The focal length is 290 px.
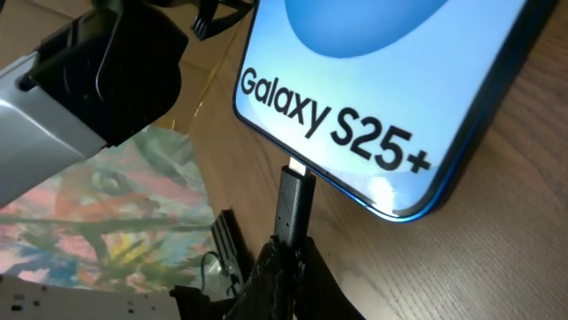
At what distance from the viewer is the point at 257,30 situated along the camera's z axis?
88 mm

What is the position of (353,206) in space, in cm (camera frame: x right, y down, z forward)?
(9.5, 6.3, 37.8)

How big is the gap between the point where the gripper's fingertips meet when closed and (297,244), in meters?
0.015

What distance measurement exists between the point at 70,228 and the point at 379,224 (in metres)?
1.046

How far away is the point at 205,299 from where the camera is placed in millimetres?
406

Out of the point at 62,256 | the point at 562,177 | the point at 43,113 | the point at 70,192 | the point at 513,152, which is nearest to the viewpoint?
the point at 43,113

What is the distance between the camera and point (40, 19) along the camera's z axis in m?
0.569

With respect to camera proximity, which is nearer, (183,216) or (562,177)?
(562,177)

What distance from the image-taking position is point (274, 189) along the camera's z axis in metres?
0.505

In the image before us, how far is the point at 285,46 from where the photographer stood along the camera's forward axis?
0.264ft

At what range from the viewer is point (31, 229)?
904 millimetres

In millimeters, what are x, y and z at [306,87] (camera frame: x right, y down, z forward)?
(7, -19, 76)

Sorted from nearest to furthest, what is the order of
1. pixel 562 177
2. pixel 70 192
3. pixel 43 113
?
pixel 43 113
pixel 562 177
pixel 70 192

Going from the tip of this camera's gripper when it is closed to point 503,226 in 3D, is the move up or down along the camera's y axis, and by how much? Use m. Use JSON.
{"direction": "down", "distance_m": 0.026}

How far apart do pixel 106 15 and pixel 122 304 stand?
30.3 centimetres

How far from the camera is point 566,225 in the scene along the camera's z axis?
0.226 metres

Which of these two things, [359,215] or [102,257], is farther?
[102,257]

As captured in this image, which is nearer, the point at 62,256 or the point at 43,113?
the point at 43,113

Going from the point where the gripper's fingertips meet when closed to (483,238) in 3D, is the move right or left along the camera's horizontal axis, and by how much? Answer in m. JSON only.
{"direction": "right", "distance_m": 0.188}

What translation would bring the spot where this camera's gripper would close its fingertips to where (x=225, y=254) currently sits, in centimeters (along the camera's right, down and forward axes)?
(-10.5, 14.8, 45.3)

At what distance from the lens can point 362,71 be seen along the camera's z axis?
0.065 meters

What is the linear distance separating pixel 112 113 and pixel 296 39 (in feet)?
0.424

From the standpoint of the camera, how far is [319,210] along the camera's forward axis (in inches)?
16.54

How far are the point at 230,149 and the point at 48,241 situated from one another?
0.800 metres

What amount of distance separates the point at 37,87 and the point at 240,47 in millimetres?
594

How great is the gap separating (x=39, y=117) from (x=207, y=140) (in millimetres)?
600

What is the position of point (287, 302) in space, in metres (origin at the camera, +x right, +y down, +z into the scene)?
(0.001, 0.030, 0.061)
